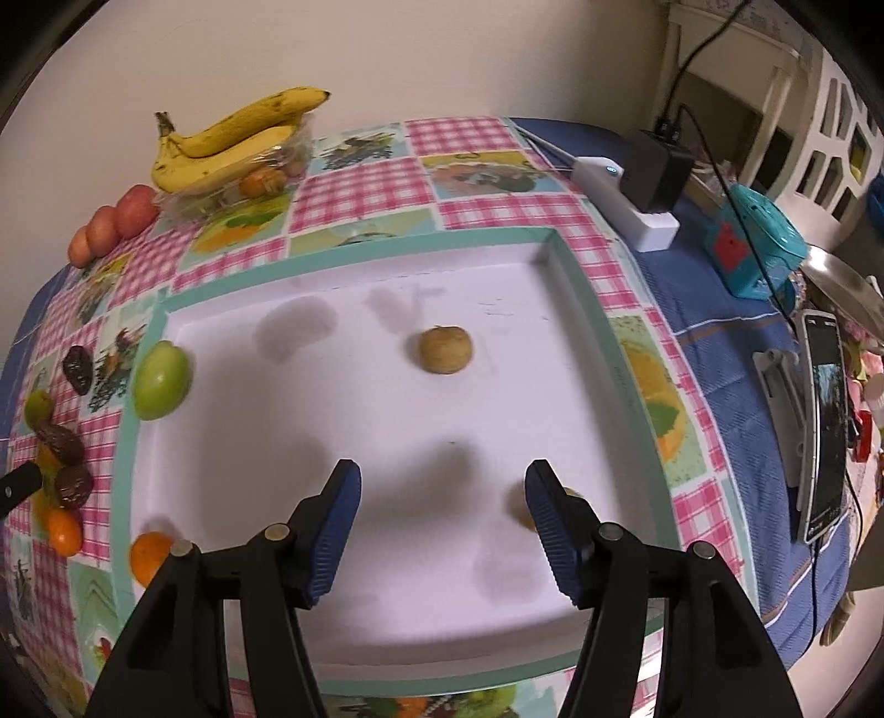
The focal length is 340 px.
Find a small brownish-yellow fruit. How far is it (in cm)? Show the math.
Pixel: (443, 347)
Edges: (418, 350), (472, 350)
Size in the image = 472 - 418 = 54 px
Actual size ≈ 2.7 cm
Depth = focal length × actual size / size in the image = 340 × 2.7 / 54 = 17.0 cm
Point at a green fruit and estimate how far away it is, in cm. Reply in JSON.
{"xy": [161, 385], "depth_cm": 15.0}
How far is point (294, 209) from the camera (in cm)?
25.6
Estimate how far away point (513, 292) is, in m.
0.20
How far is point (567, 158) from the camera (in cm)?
29.5
